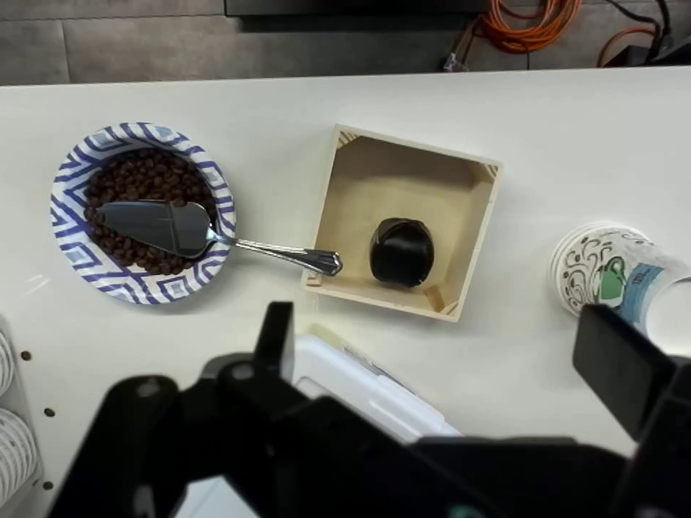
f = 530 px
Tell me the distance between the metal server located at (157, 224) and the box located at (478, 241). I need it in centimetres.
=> About 26.6cm.
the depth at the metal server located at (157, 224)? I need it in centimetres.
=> About 44.5cm.
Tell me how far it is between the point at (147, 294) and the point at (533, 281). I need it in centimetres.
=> About 34.5cm.
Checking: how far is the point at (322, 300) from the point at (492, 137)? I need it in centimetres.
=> About 20.8cm.
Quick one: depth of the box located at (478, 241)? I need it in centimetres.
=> About 41.7cm.
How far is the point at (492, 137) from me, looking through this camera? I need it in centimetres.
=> About 45.7cm.
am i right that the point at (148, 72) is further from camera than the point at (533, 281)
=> Yes.
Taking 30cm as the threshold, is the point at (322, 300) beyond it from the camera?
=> Yes.
